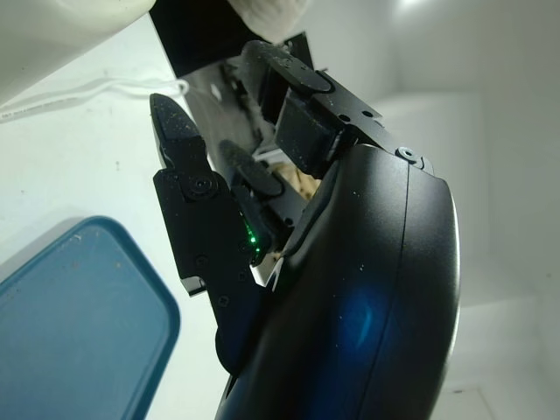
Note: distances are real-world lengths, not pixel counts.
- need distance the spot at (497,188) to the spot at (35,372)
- Somewhere around 3921 millimeters.
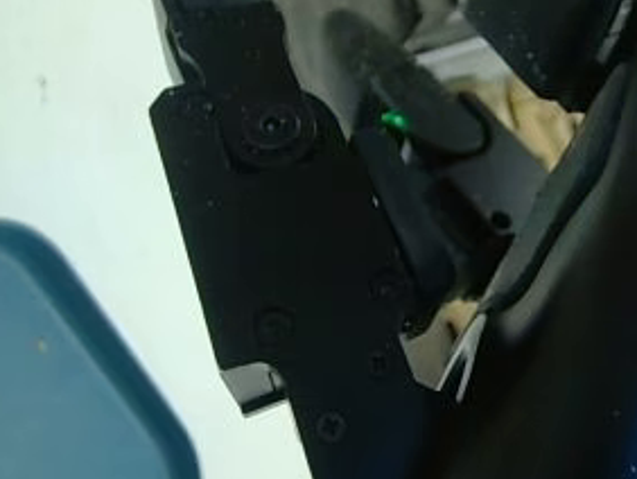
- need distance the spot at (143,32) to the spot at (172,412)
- Somewhere around 206 millimeters.
